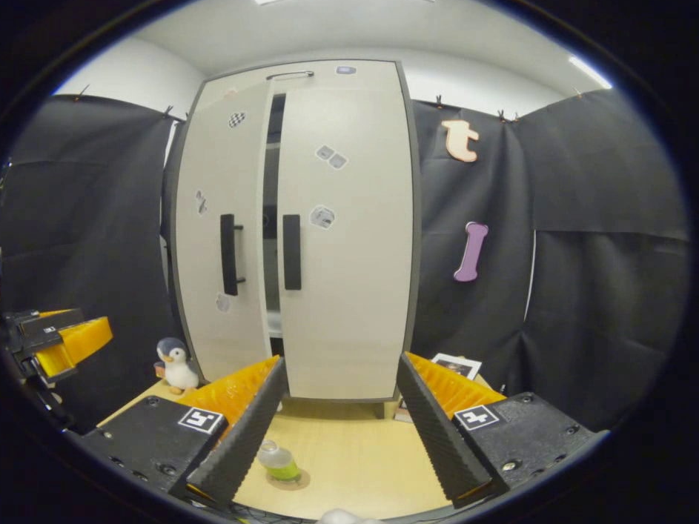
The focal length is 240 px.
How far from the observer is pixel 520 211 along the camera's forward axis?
2.989ft

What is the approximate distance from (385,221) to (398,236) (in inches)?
1.53

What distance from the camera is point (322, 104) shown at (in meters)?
0.382

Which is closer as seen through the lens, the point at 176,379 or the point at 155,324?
the point at 176,379

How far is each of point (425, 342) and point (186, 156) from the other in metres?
1.214

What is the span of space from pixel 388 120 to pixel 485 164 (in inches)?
31.61

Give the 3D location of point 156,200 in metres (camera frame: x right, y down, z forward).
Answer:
(-0.938, -0.355, 0.842)

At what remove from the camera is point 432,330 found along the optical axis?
3.394ft

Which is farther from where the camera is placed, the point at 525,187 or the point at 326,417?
the point at 525,187

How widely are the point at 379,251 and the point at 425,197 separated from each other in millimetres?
668

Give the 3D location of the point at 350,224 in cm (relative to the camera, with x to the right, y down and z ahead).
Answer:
(0.2, -7.5, 42.1)

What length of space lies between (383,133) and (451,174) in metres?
0.687

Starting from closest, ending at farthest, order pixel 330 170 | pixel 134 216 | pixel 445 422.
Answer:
1. pixel 445 422
2. pixel 330 170
3. pixel 134 216

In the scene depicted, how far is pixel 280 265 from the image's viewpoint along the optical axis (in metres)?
0.402

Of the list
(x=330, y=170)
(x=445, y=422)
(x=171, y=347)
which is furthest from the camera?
(x=171, y=347)

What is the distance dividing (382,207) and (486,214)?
0.795 metres

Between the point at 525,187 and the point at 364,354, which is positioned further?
the point at 525,187

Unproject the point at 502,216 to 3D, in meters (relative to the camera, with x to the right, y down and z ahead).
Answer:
(0.729, -0.250, 0.943)

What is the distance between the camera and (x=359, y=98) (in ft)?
1.262

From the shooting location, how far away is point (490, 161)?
0.907 metres

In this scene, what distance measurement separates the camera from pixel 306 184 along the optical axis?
40.3 cm

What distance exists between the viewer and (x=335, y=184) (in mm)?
407

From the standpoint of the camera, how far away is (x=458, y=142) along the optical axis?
914mm
